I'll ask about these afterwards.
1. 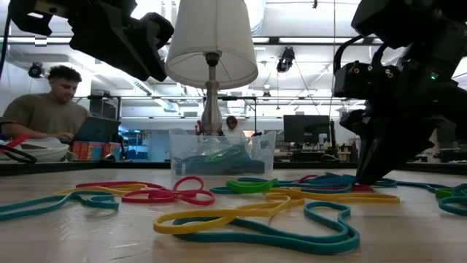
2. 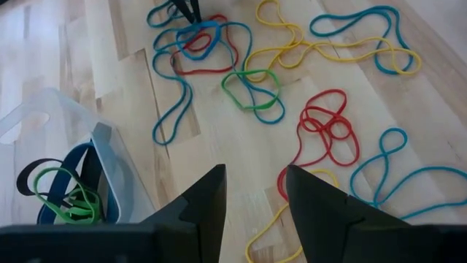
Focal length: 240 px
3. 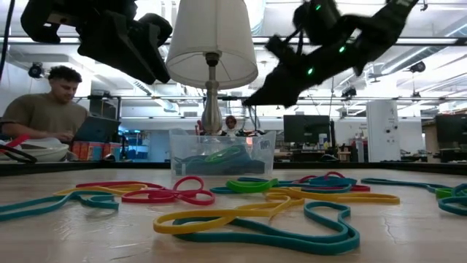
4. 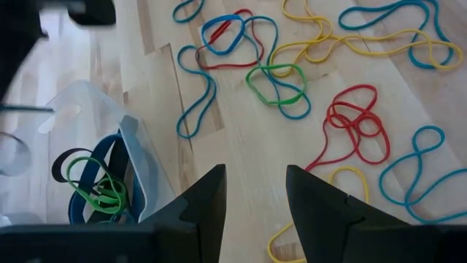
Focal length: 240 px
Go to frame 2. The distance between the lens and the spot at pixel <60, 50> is 374 millimeters.
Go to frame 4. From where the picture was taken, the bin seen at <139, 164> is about 233 millimeters away.
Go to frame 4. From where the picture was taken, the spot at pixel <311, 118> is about 232 millimeters away.
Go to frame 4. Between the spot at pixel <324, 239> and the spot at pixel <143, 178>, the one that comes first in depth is the spot at pixel <324, 239>.
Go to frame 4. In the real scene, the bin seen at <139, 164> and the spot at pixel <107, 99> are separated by 161 millimeters, point to point.
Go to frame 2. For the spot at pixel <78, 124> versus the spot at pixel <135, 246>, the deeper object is the spot at pixel <78, 124>.
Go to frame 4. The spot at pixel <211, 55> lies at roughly 298 millimeters from the camera.
